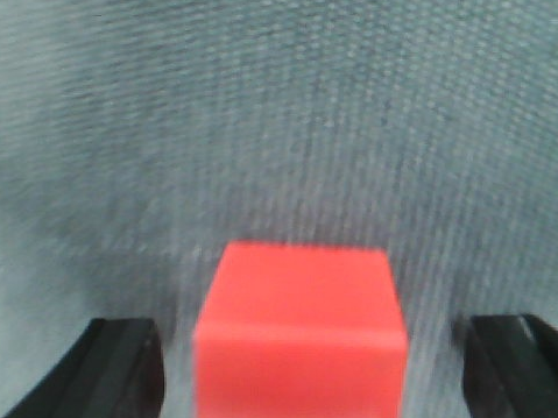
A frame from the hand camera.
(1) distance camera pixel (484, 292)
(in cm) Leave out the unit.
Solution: 11.2
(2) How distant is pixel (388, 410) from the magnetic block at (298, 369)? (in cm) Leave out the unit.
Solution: 1.6
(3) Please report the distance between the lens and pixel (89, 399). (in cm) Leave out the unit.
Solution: 8.8
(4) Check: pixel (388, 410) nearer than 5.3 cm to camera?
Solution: no
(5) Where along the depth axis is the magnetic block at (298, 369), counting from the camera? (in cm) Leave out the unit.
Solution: 9.0
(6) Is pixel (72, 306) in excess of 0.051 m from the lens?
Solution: yes
